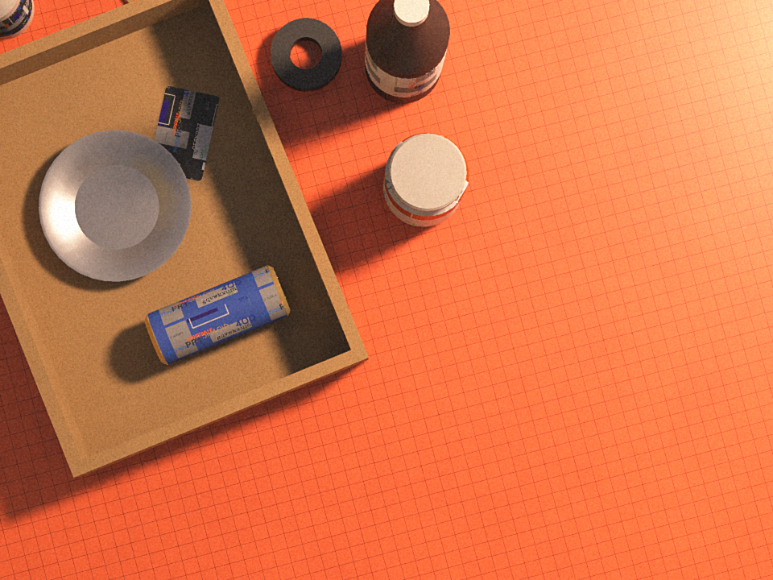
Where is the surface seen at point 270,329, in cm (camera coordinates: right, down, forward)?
(-11.4, 3.9, 208.8)

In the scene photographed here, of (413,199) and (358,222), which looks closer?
(413,199)

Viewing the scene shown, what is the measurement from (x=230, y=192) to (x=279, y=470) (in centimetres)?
27.7

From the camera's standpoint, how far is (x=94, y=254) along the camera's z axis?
2.08 meters

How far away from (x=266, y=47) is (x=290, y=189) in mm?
169

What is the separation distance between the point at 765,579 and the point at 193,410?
583mm

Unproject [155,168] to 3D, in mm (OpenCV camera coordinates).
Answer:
(-226, -119, 2086)

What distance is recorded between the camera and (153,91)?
6.895 ft

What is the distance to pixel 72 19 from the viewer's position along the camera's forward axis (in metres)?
2.11

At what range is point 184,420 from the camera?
200.9 cm

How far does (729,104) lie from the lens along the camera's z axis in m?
2.11

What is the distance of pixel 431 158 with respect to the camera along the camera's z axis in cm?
197.3

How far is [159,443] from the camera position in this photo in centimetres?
202.5

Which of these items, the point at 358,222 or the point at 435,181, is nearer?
the point at 435,181

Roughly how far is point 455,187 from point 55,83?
42.5 cm

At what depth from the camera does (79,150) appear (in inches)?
81.91
